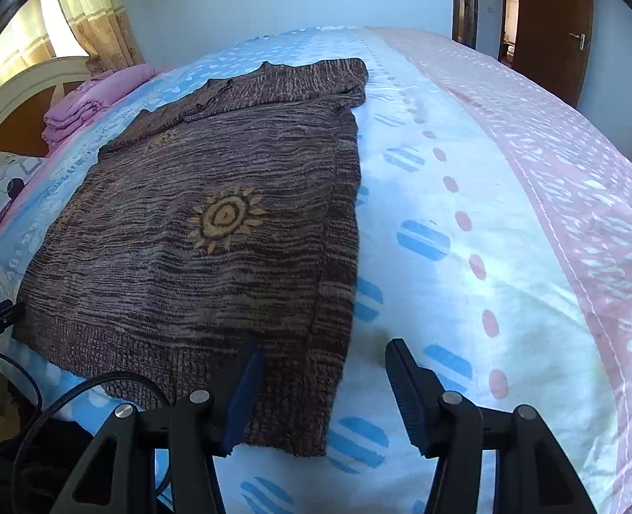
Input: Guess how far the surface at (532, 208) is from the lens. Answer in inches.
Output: 5.9 in
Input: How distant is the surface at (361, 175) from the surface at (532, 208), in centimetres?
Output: 13.3 cm
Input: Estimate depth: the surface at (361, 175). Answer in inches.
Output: 7.2 in
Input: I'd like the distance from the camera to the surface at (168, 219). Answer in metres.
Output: 0.183 m
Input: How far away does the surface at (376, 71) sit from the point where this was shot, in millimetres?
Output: 352 mm
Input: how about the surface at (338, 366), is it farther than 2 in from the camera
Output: yes
